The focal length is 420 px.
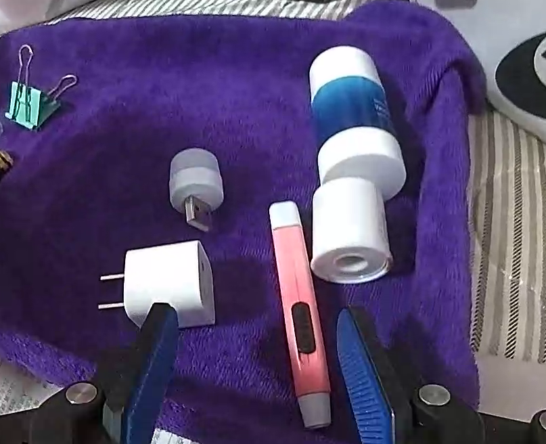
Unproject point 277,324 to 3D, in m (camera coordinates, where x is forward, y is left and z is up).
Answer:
(0.154, -0.002, -0.039)

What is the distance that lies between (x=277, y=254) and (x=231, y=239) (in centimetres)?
3.0

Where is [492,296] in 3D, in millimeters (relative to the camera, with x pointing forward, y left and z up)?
(156, -92, -32)

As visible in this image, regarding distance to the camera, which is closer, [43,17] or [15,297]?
[15,297]

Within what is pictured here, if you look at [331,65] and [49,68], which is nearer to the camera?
[331,65]

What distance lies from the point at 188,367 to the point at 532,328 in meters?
0.14

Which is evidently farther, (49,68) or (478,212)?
(49,68)

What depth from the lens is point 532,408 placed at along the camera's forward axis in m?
0.12

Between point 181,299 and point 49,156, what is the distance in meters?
0.14

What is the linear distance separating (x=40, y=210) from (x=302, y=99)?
15.4cm

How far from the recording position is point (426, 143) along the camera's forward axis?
183 millimetres

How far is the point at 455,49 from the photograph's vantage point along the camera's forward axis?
0.18 metres

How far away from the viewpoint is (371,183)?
0.16 metres

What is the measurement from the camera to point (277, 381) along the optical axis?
0.466 feet

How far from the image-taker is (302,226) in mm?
161

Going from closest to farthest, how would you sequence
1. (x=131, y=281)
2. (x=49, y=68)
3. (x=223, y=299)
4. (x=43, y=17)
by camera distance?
1. (x=131, y=281)
2. (x=223, y=299)
3. (x=49, y=68)
4. (x=43, y=17)

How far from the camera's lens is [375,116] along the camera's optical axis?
165 mm

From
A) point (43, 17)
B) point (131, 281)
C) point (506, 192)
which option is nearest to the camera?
point (131, 281)

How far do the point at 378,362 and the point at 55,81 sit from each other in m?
0.28

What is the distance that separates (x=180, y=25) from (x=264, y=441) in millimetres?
228

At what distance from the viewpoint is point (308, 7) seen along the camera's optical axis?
0.965 feet

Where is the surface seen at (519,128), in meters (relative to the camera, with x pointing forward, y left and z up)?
(0.206, -0.144, 0.053)

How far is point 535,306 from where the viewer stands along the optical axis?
0.494ft
